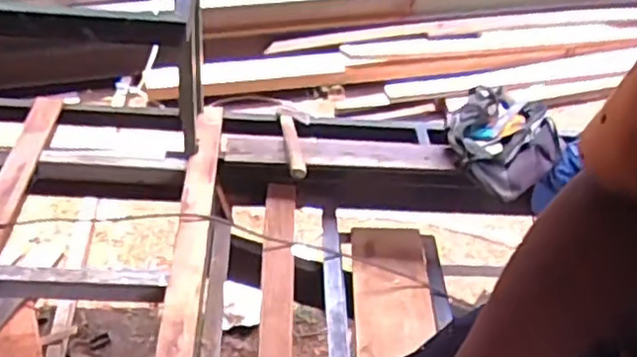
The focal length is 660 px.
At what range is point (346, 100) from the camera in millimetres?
2645

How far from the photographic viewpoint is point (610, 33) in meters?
2.589

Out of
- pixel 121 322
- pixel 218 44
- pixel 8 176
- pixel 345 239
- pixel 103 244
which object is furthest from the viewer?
pixel 218 44

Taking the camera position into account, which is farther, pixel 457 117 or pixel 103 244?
pixel 103 244

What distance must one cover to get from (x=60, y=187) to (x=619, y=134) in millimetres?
1382

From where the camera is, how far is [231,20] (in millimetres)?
2616

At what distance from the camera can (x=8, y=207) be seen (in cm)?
137.4

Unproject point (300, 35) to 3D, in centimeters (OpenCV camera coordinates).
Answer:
(-7.3, -57.3, 262.3)

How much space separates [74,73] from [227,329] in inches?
49.62

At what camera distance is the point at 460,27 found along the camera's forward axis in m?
2.615

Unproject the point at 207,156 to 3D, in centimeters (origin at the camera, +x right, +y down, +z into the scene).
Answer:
(-25.7, -5.0, 151.6)

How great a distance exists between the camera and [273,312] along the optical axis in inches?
50.84

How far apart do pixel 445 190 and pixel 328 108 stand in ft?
3.840

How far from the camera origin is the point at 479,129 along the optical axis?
5.028ft

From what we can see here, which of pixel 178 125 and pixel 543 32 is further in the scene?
pixel 543 32

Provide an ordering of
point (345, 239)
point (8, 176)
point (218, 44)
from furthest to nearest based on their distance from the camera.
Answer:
point (218, 44) > point (345, 239) > point (8, 176)

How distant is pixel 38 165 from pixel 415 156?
2.850 feet

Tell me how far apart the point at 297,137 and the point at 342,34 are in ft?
3.607

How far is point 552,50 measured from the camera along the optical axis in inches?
104.21

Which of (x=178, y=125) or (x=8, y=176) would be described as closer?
(x=8, y=176)

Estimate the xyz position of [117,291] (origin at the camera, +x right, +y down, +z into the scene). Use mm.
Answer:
(-389, 218, 1271)

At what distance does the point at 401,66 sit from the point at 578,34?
70.1 cm

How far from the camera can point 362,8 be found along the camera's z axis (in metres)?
2.616
